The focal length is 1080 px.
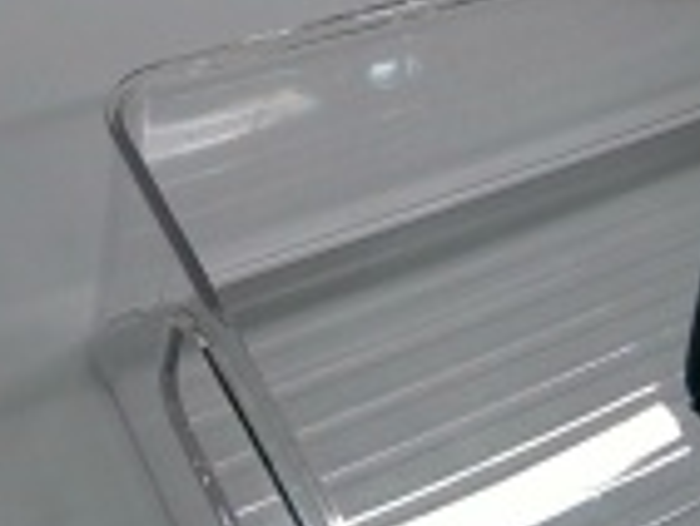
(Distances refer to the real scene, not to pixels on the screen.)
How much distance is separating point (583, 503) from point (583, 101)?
0.369 feet

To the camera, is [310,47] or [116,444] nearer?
[310,47]

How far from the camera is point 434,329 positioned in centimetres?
25.1

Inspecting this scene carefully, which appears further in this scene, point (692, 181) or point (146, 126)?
point (692, 181)

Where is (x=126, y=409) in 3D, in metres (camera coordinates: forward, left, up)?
(0.221, 0.046, -0.030)

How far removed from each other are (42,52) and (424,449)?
0.134m

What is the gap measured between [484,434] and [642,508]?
0.033 metres

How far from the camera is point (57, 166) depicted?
0.249 metres

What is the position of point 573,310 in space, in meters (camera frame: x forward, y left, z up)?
(0.263, -0.048, -0.010)

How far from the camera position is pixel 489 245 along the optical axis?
0.268 metres

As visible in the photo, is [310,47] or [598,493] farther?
[598,493]

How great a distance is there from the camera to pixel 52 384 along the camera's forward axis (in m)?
0.219

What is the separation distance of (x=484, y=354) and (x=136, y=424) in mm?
78

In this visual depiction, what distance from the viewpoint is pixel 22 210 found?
0.786 ft

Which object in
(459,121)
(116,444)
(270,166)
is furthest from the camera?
(459,121)

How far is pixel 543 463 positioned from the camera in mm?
240

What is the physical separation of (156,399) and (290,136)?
0.080m

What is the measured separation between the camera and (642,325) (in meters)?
0.266

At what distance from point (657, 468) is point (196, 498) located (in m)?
0.096

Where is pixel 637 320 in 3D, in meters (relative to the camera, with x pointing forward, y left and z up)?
(0.267, -0.062, -0.012)

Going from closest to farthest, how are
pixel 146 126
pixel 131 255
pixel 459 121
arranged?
pixel 146 126 < pixel 131 255 < pixel 459 121

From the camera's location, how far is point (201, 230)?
9.80 inches

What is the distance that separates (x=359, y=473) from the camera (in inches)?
8.95
